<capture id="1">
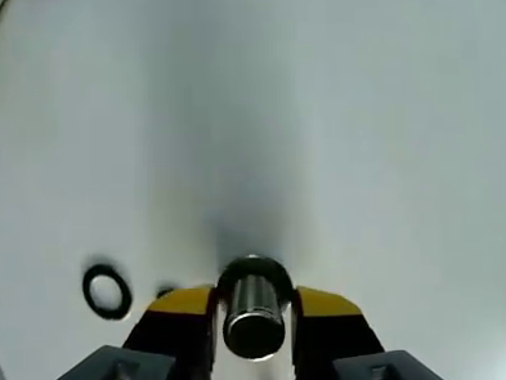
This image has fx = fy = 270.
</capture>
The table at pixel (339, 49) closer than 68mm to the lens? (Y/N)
N

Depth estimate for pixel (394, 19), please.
approx. 157mm

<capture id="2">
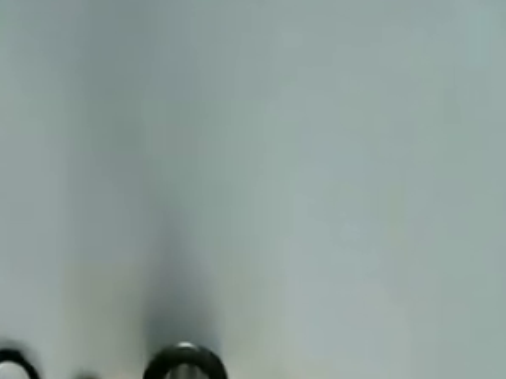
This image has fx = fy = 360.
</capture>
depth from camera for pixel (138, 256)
approx. 158mm

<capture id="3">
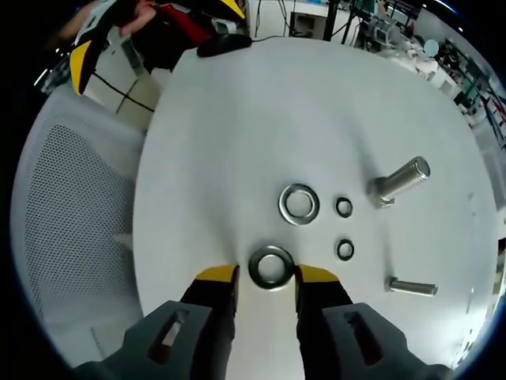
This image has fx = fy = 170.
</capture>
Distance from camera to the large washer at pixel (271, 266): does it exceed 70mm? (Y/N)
Y

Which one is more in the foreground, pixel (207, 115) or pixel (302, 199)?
pixel (302, 199)

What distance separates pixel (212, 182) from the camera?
approx. 147mm

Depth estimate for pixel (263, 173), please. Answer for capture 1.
approx. 144mm

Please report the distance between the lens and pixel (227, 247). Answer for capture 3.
approx. 129mm

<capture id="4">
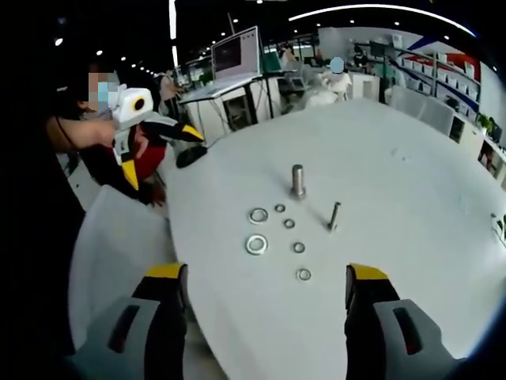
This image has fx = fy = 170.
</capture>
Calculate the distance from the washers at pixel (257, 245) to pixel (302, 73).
approx. 2820mm

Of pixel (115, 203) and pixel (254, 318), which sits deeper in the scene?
pixel (115, 203)

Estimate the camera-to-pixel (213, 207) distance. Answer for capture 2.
approx. 172mm

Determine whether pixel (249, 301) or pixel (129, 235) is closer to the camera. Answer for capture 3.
pixel (249, 301)

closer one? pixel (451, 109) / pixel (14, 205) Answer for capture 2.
pixel (14, 205)

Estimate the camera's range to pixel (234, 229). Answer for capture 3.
approx. 133mm

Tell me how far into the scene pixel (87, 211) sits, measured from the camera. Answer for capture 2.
approx. 161mm

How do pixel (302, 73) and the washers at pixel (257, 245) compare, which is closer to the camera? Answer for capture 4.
the washers at pixel (257, 245)

